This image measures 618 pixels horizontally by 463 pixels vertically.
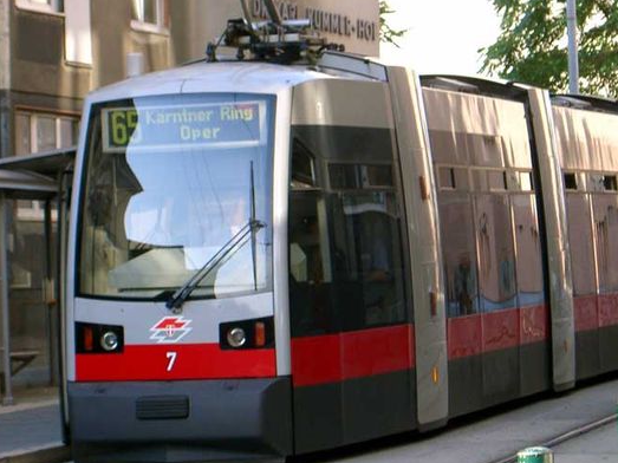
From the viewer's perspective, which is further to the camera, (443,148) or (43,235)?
(43,235)

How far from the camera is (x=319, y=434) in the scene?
14.2m

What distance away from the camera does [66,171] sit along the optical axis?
15.4 m

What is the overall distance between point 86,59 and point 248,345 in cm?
1539

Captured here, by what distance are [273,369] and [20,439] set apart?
3040 mm

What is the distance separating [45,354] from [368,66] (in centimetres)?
968

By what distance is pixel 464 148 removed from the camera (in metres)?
17.3

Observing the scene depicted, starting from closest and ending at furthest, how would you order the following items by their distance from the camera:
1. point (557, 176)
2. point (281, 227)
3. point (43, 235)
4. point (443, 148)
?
point (281, 227) < point (443, 148) < point (557, 176) < point (43, 235)

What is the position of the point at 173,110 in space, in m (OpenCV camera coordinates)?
(-1.00, -0.89, 14.37)

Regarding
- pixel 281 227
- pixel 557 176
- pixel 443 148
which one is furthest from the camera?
pixel 557 176

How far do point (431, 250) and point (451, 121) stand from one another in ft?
5.40

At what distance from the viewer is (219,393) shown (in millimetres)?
13856

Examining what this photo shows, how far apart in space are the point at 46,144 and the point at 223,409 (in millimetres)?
14579

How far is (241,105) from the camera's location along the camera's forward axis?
46.6 ft

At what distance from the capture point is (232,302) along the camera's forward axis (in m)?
13.9

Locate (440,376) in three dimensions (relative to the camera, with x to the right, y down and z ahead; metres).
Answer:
(1.07, 1.19, 15.95)

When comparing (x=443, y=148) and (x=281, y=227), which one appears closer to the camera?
(x=281, y=227)

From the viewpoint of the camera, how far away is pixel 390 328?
49.4 ft

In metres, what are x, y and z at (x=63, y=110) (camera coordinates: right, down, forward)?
(-3.52, -1.74, 27.99)

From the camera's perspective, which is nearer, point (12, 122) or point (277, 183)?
point (277, 183)

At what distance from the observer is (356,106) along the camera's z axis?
14.9 metres

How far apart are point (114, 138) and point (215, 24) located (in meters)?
17.5

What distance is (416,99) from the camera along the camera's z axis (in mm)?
15955
